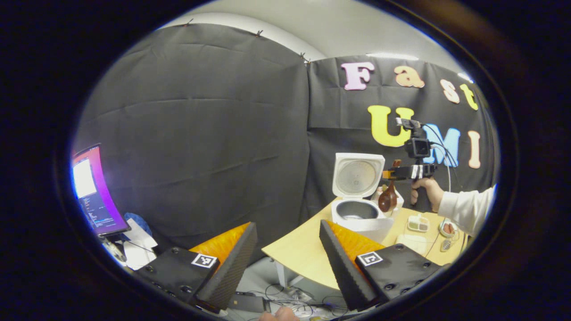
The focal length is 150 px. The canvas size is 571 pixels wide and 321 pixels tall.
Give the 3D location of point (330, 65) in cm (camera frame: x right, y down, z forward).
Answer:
(44.0, -110.0, 105.3)

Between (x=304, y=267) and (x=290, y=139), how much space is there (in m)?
0.950

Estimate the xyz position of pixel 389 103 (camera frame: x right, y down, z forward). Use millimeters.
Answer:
(792, -517, 789)

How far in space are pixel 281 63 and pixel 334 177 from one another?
3.577 feet

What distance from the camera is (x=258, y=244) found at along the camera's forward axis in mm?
949

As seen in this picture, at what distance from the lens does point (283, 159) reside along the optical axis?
105.4 cm

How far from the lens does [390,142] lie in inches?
33.09

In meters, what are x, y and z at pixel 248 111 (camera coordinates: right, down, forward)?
(-0.227, -0.345, 0.781)

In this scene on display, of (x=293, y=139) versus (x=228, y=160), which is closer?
(x=228, y=160)

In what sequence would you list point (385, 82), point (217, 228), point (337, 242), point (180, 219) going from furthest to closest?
1. point (385, 82)
2. point (217, 228)
3. point (180, 219)
4. point (337, 242)

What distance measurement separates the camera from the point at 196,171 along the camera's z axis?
0.597 meters

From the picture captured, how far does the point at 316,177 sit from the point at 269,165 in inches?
20.37

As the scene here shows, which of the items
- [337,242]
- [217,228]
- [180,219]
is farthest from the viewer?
[217,228]

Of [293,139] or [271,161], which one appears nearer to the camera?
[271,161]

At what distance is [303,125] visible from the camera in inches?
46.77

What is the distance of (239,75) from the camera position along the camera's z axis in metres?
0.679

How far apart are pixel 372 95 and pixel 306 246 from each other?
125.4cm

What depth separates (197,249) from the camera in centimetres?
7.3

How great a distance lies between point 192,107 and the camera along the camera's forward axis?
529mm

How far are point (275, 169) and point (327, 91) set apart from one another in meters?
0.921

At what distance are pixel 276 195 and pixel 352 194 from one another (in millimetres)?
559

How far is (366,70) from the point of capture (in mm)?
835
